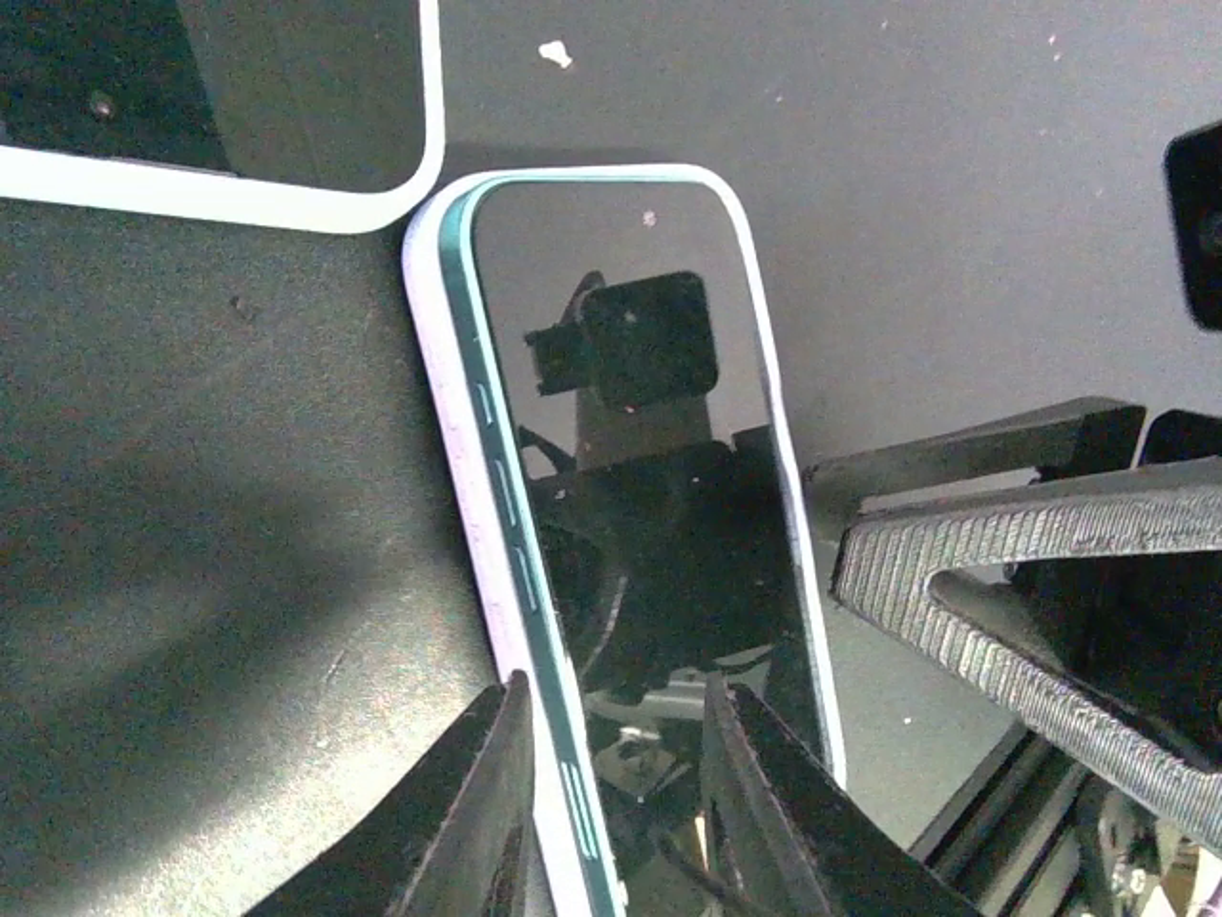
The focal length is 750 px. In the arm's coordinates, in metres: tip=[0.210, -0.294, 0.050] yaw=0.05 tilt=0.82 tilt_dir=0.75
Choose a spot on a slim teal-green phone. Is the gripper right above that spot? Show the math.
Slim teal-green phone: pixel (631, 440)
Going straight down, the gripper lands at: (458, 663)
Error right in the picture ≈ 0.027 m
Error up in the picture ≈ 0.039 m
Picture right, in the arm's axes = (cos(yaw), sin(yaw)) = (cos(0.05), sin(0.05)) = (0.999, 0.050)
Picture up, in the arm's axes = (-sin(yaw), cos(yaw)) = (-0.050, 0.999)
Move = error right · picture right + error up · picture up = 0.027 · (0.999, 0.050) + 0.039 · (-0.050, 0.999) = (0.025, 0.040) m
Goal = tip + move = (0.210, -0.294) + (0.025, 0.040) = (0.235, -0.254) m
Distance to move = √(0.025² + 0.040²) = 0.047 m
Lined up (within 0.02 m)? 0.047 ≥ 0.02, so no
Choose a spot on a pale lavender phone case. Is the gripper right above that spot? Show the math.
Pale lavender phone case: pixel (489, 541)
Going straight down, the gripper lands at: (458, 663)
Error right in the picture ≈ 0.001 m
Error up in the picture ≈ 0.021 m
Picture right, in the arm's axes = (cos(yaw), sin(yaw)) = (cos(0.05), sin(0.05)) = (0.999, 0.050)
Picture up, in the arm's axes = (-sin(yaw), cos(yaw)) = (-0.050, 0.999)
Move = error right · picture right + error up · picture up = 0.001 · (0.999, 0.050) + 0.021 · (-0.050, 0.999) = (0.000, 0.021) m
Goal = tip + move = (0.210, -0.294) + (0.000, 0.021) = (0.210, -0.273) m
Distance to move = √(0.000² + 0.021²) = 0.021 m
Lined up (within 0.02 m)? 0.021 ≥ 0.02, so no
